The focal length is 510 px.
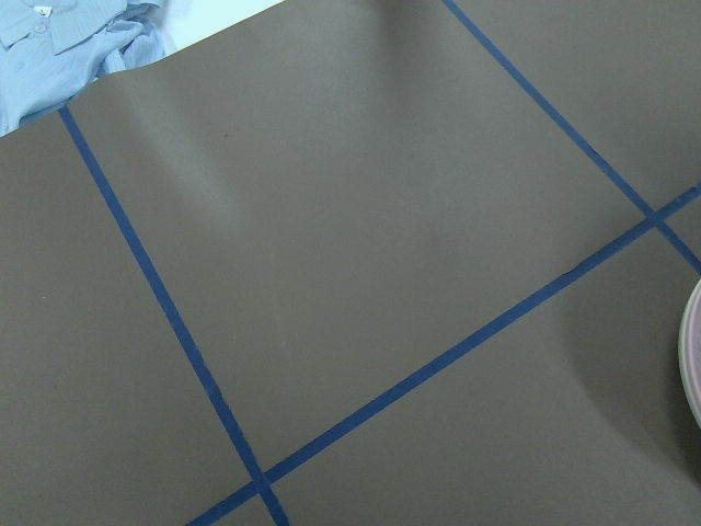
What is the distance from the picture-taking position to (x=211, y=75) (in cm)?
50.3

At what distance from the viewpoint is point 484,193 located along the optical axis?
1.503 ft

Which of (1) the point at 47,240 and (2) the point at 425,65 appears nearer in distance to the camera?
(1) the point at 47,240

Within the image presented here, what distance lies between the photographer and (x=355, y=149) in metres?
0.474

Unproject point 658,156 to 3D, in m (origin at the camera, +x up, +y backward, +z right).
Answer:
(0.102, -0.471, 0.285)

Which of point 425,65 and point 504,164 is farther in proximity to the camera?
point 425,65

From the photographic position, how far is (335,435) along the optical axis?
38.8 centimetres

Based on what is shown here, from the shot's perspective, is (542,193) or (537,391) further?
(542,193)

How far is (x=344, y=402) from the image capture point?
39.6 cm

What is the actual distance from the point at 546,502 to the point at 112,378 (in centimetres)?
34.3

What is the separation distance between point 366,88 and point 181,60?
7.40 inches

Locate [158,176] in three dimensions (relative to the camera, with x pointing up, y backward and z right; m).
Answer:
(0.081, -0.464, -0.176)

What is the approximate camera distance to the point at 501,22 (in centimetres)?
52.7

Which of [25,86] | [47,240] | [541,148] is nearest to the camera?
[47,240]

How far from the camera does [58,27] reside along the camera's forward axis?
57.6cm

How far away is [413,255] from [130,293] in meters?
0.240

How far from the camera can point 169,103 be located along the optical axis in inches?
19.37

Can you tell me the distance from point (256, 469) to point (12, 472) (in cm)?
18.3

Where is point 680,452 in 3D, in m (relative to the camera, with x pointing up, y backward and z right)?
(-0.140, -0.382, 0.249)

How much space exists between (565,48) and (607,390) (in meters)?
0.339

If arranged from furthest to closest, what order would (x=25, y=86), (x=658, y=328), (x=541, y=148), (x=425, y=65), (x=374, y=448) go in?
(x=25, y=86) → (x=425, y=65) → (x=541, y=148) → (x=658, y=328) → (x=374, y=448)

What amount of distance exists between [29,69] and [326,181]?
0.374 m

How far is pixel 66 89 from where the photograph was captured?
0.553 m
